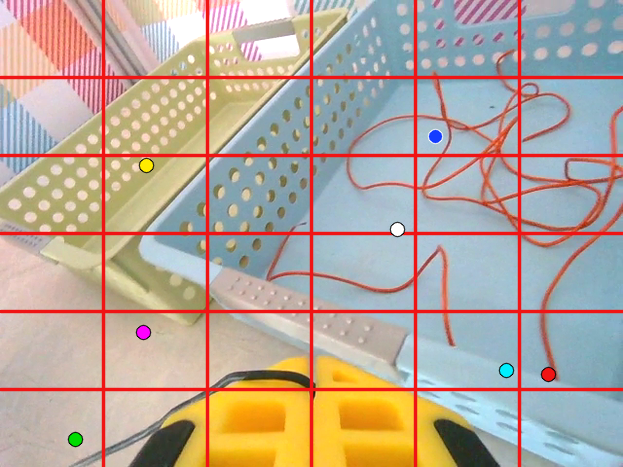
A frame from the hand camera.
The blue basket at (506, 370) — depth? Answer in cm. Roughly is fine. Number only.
9
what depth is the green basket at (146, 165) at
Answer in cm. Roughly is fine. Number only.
41
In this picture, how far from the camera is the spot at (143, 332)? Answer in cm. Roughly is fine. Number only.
27
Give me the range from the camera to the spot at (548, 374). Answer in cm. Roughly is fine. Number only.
16
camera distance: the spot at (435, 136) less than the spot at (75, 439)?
no
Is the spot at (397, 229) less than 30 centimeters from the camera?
yes
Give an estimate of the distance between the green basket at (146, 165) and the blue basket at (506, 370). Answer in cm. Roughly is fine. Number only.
40
